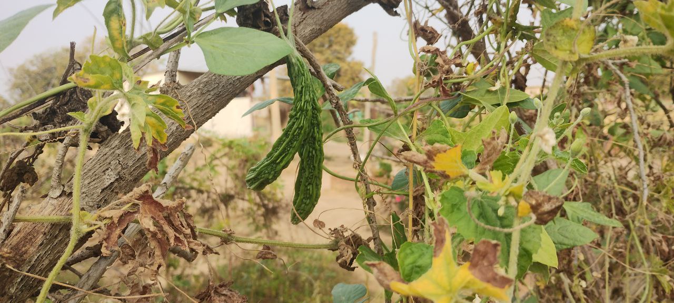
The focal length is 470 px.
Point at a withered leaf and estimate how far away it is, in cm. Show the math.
Location: (155, 228)
Edges: (105, 225), (211, 248)
Size in pixels = √((211 − 105)² + (248 − 225)²) = 108 px
True size ≈ 9.5 cm
Distance = focal length × true size / size in pixels = 470 × 9.5 / 108 = 41.3 cm
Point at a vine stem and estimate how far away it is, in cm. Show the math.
Location: (199, 229)
Edges: (16, 218), (334, 248)
Size in pixels = √((334 − 16)² + (248 − 218)²) = 319 px
True size ≈ 32.8 cm
Distance = focal length × true size / size in pixels = 470 × 32.8 / 319 = 48.3 cm
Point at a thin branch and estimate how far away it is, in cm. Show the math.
Location: (349, 137)
Edges: (297, 38), (382, 252)
Size in pixels = √((382 − 297)² + (252 − 38)²) = 230 px
True size ≈ 24.4 cm
Distance = focal length × true size / size in pixels = 470 × 24.4 / 230 = 49.9 cm
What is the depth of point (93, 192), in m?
0.477
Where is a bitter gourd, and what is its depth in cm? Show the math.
Location: (297, 142)
Edges: (290, 220), (301, 57)
Size in pixels = √((301 − 290)² + (220 − 57)²) = 163 px
True size ≈ 16.3 cm
Distance = focal length × true size / size in pixels = 470 × 16.3 / 163 = 47.0 cm
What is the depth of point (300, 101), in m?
0.450
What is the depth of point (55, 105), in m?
0.499
